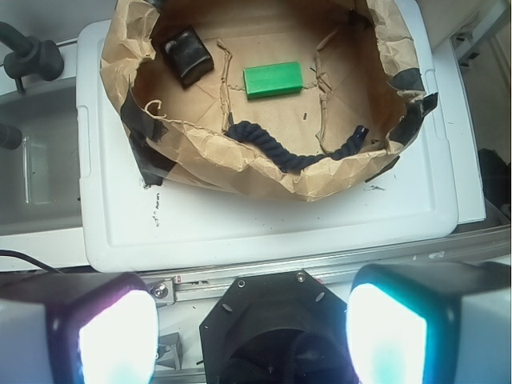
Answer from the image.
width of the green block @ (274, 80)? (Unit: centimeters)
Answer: 3.3 cm
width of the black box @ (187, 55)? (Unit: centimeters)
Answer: 4.2 cm
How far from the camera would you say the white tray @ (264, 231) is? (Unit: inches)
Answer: 11.2 in
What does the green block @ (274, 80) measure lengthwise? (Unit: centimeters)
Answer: 6.1 cm
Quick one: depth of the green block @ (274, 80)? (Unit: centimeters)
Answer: 27.8 cm
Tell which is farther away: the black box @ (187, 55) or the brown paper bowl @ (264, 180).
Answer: The black box
